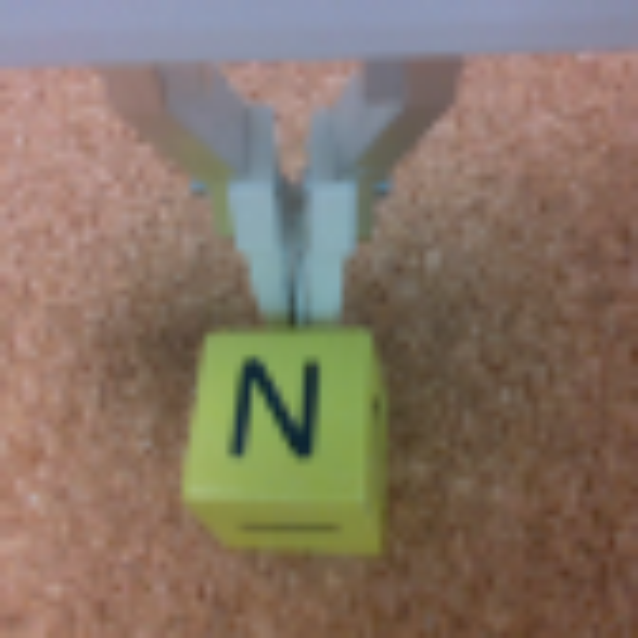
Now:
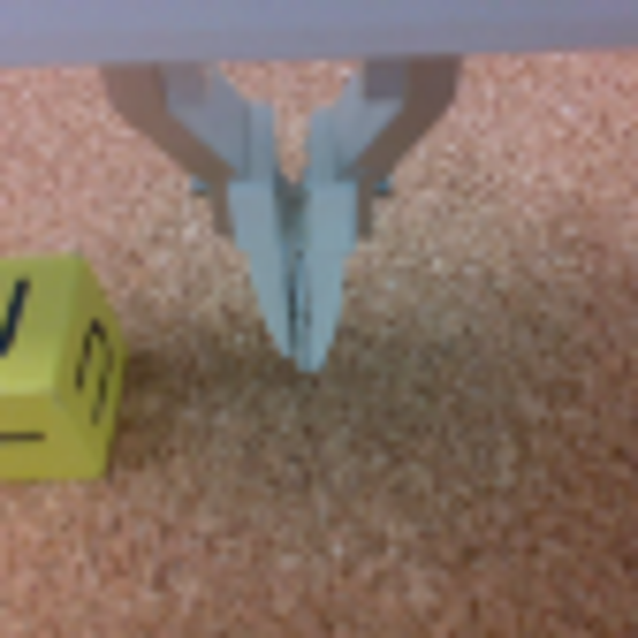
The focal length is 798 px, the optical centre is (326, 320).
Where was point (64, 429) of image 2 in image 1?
[359, 521]
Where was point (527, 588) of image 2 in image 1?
out of view
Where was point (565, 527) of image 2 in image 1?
out of view
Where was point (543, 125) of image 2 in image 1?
out of view
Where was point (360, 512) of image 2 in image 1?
out of view
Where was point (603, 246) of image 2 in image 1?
out of view
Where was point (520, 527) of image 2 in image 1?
out of view
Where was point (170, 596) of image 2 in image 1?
out of view
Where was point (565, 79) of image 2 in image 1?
out of view
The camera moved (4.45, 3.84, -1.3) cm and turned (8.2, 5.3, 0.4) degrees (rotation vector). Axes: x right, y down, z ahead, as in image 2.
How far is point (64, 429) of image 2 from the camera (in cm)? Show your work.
Match in image 1: (359, 521)
Lens distortion: small
Corrected for the turn = (359, 521) rotated by (-8.2, -5.3, -0.4) degrees = (287, 648)
Parallax in x = 287 − 64 = 223 px
Pixels from centre = 287 − 326 = -39 px
Depth = (focal length × move right − pixels from centre × move ahead) / parallax = (798 × 4.45 − (-39) × (-1.3)) / 223 = (3551.1 − 50.7) / 223 = 3500.4 / 223 = 15.7 cm
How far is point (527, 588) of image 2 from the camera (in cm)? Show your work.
Match in image 1: out of view, so can't triangulate
Depth ≈ 15.2 cm
